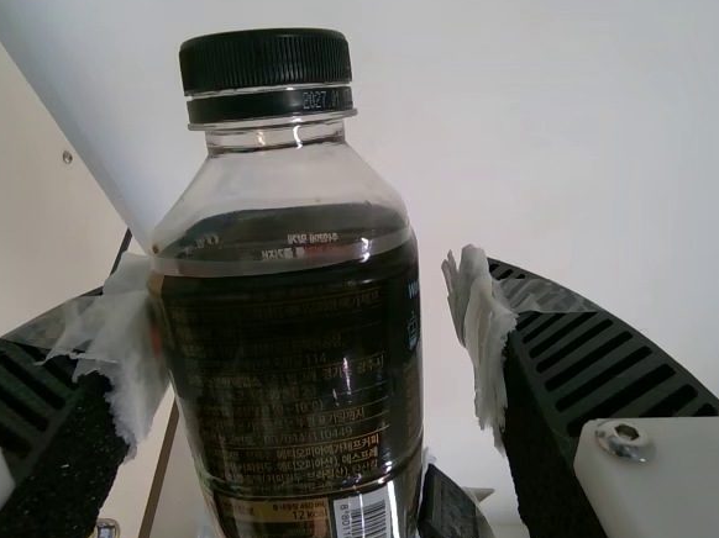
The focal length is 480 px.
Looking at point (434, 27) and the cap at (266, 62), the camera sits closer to the cap at (266, 62).
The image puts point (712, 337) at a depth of 809 mm.
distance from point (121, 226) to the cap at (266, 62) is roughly 692 mm
